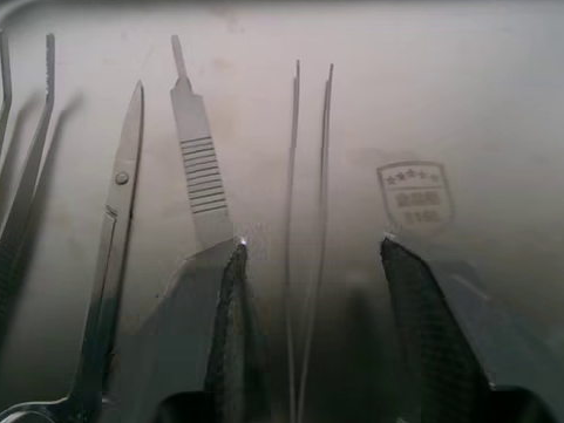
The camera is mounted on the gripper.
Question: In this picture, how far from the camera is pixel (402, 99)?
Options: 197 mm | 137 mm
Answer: 137 mm

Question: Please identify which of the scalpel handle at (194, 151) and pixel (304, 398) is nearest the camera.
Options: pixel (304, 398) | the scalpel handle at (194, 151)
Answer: pixel (304, 398)

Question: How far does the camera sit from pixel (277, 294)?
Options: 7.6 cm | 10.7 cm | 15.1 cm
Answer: 10.7 cm

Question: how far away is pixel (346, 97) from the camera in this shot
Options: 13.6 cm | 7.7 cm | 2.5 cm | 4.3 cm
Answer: 13.6 cm

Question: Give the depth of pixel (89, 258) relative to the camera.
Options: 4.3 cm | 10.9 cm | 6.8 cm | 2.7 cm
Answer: 10.9 cm

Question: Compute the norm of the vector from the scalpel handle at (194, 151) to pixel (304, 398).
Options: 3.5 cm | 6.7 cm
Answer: 6.7 cm

